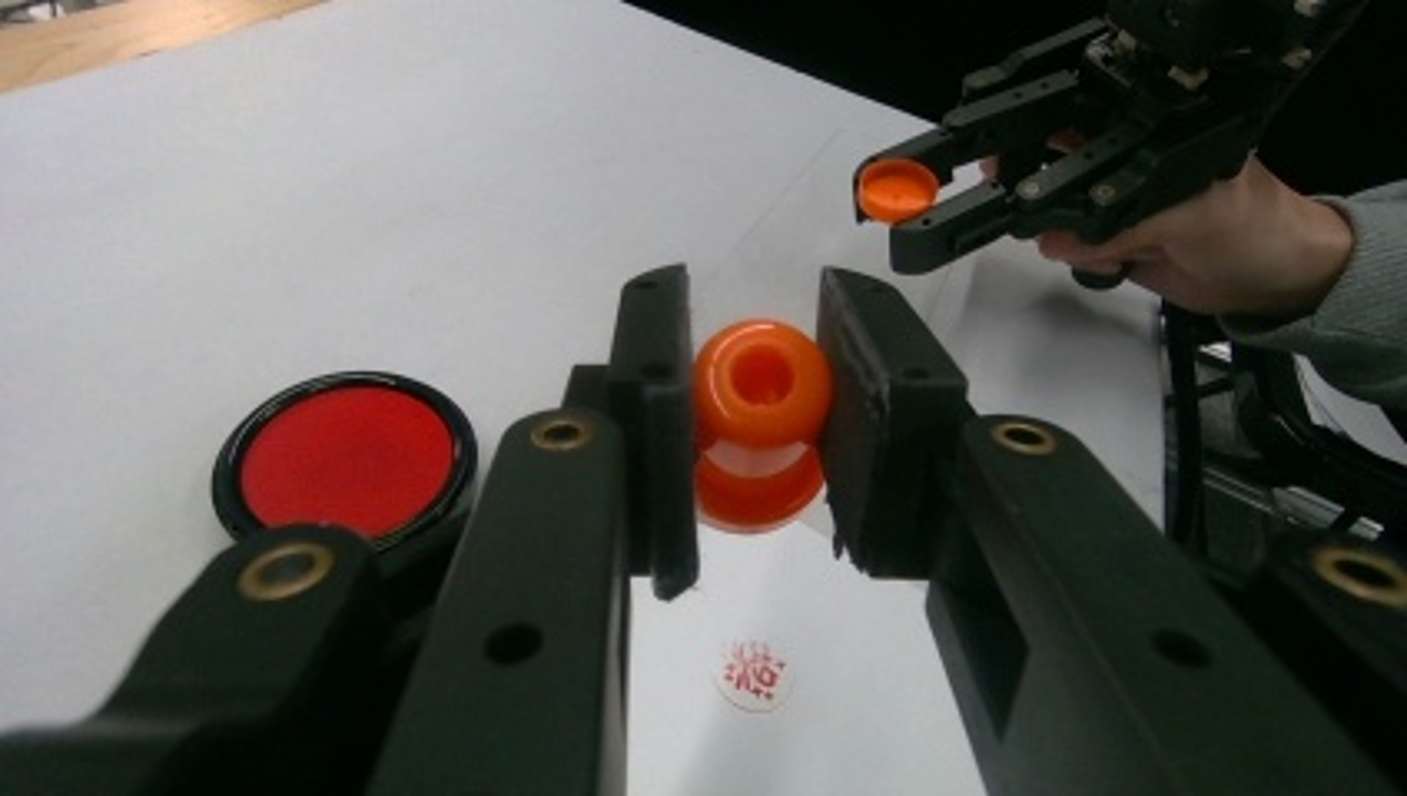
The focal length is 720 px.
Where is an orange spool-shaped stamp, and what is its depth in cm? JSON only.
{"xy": [758, 366], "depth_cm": 10.0}
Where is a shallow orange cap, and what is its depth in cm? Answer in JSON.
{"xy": [897, 194], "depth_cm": 25.2}
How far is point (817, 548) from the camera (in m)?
0.230
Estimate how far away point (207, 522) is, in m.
0.196
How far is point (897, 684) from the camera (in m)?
0.204
